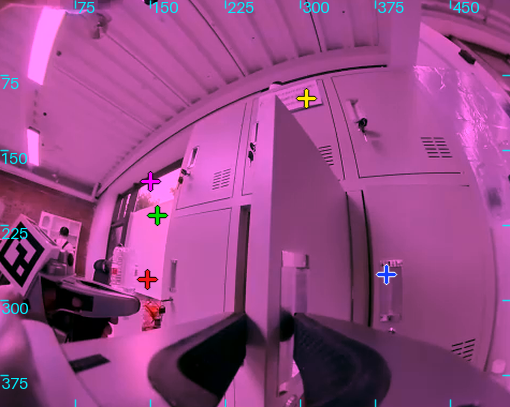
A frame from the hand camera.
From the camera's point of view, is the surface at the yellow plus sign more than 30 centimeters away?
yes

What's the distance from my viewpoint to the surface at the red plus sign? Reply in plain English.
Somewhere near 170.0 centimeters.

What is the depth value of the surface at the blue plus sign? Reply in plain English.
Somewhere near 21.1 centimeters.

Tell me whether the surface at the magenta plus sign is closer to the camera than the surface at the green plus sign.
no

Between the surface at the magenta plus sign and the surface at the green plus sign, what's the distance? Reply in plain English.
Looks like 76.5 centimeters.

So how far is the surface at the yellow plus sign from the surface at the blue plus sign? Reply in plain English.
roughly 51.7 centimeters

